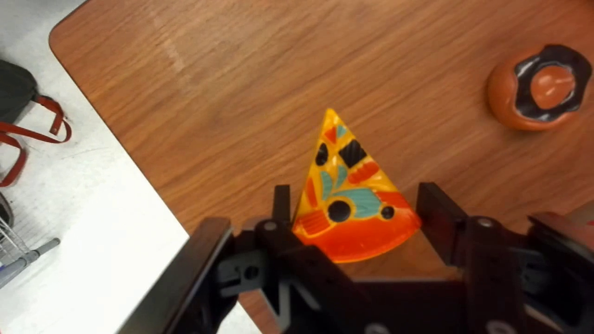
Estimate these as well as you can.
depth order the spot at pixel (x=35, y=227) vs the slice at (x=348, y=199) - farther:
spot at pixel (x=35, y=227)
the spot at pixel (x=267, y=263) z distance from camera (cm):
11.6
the spot at pixel (x=443, y=108) range from camera (cm):
26.1
depth of the spot at pixel (x=280, y=249) (cm):
10.4
depth order the spot at pixel (x=429, y=316) vs the spot at pixel (x=532, y=300) - farther:
spot at pixel (x=532, y=300)
camera range to the spot at pixel (x=20, y=15) (cm):
100.2
